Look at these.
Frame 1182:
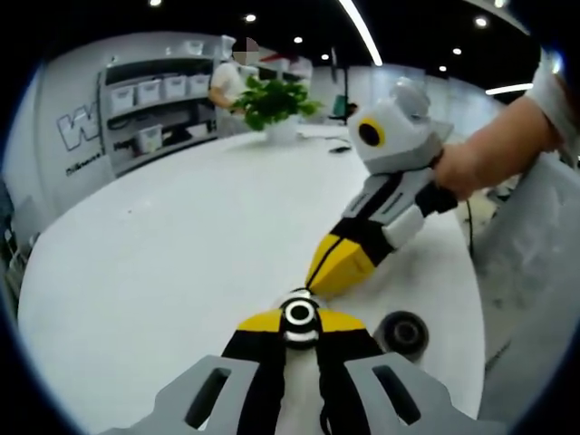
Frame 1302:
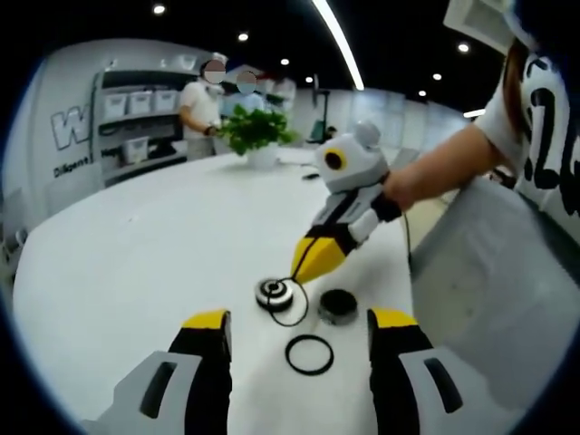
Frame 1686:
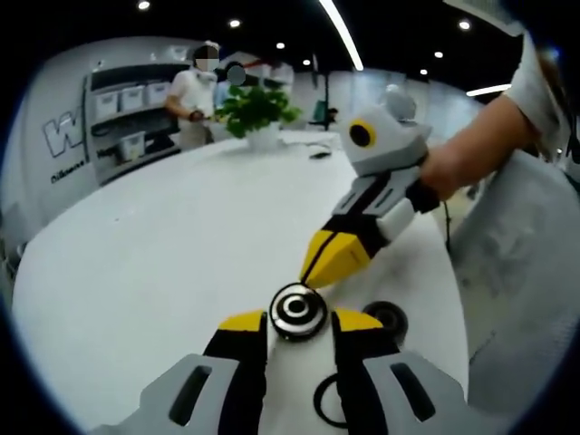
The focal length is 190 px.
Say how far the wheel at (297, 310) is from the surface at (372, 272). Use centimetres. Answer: 9.9 cm
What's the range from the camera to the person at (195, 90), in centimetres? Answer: 103.8 cm
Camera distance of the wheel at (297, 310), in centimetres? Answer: 13.5 cm
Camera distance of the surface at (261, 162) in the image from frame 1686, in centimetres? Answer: 59.6 cm
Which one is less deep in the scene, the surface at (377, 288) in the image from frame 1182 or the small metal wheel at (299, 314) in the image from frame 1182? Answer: the small metal wheel at (299, 314) in the image from frame 1182
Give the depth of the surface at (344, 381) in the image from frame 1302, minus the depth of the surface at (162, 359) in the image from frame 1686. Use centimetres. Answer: 2.6 cm
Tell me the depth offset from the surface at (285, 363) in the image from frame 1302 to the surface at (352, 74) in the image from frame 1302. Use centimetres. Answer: 327.4 cm
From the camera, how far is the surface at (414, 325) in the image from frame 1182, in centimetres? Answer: 10.2 cm
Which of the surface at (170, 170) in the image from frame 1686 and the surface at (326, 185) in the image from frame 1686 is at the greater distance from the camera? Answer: the surface at (170, 170) in the image from frame 1686
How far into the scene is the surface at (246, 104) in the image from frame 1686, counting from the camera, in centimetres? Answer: 63.1 cm
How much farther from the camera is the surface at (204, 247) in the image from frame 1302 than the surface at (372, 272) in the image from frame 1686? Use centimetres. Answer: 10.0 cm
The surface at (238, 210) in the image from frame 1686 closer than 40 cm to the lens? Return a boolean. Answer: true
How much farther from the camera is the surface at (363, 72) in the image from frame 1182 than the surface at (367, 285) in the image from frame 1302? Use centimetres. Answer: 353.4 cm
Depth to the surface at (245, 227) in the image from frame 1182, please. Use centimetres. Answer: 24.5 cm
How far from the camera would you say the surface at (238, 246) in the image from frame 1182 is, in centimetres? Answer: 21.3 cm
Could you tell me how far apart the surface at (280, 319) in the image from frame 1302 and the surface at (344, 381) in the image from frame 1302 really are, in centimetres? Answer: 9.5 cm
